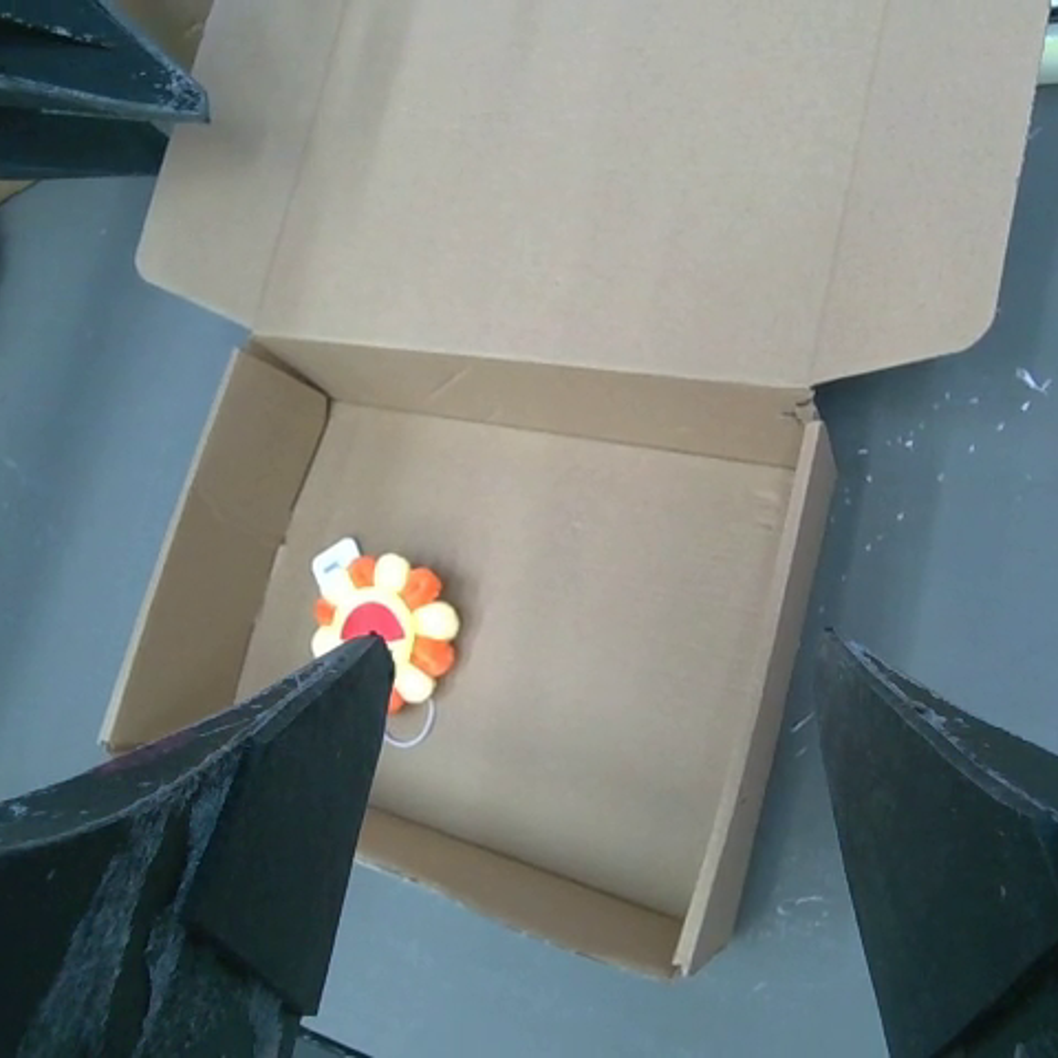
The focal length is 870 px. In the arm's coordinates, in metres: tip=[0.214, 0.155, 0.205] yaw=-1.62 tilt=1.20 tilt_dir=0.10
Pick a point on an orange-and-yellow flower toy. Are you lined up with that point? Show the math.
Orange-and-yellow flower toy: pixel (389, 596)
Going straight down, the gripper lands at: (763, 725)
Offset right in the image ≈ -0.160 m
Offset up in the image ≈ 0.059 m
Image right, in the arm's axes = (cos(yaw), sin(yaw)) = (cos(-1.62), sin(-1.62)) = (-0.049, -0.999)
Image up, in the arm's axes = (-sin(yaw), cos(yaw)) = (0.999, -0.049)
Move = offset right * image right + offset up * image up = -0.160 * (-0.049, -0.999) + 0.059 * (0.999, -0.049) = (0.067, 0.157) m
New position = tip + move = (0.214, 0.155) + (0.067, 0.157) = (0.281, 0.312) m
Length of the move = sqrt(0.067^2 + 0.157^2) = 0.171 m
Lined up (within 0.02 m)? 0.171 >= 0.02, so no
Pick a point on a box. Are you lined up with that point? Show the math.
Box: pixel (549, 254)
Going straight down, the gripper lands at: (763, 725)
Offset right in the image ≈ -0.071 m
Offset up in the image ≈ 0.180 m
Image right, in the arm's axes = (cos(yaw), sin(yaw)) = (cos(-1.62), sin(-1.62)) = (-0.049, -0.999)
Image up, in the arm's axes = (-sin(yaw), cos(yaw)) = (0.999, -0.049)
Move = offset right * image right + offset up * image up = -0.071 * (-0.049, -0.999) + 0.180 * (0.999, -0.049) = (0.183, 0.062) m
New position = tip + move = (0.214, 0.155) + (0.183, 0.062) = (0.397, 0.217) m
Length of the move = sqrt(0.183^2 + 0.062^2) = 0.193 m
Lined up (within 0.02 m)? 0.193 >= 0.02, so no
